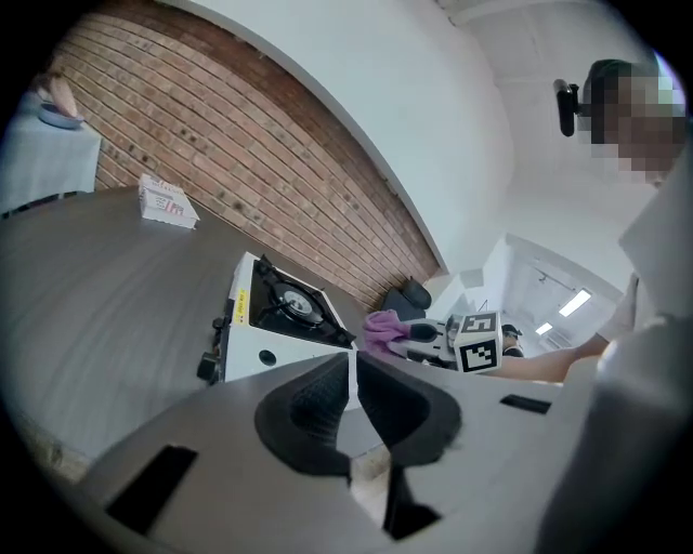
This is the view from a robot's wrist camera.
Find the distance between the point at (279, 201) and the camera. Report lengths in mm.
685
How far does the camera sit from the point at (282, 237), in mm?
764
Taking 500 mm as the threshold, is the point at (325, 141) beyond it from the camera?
yes
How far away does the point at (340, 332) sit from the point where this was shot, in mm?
332
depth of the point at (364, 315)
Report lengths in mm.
933
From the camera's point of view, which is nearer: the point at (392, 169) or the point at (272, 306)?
point at (272, 306)
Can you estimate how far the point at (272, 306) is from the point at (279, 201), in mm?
608
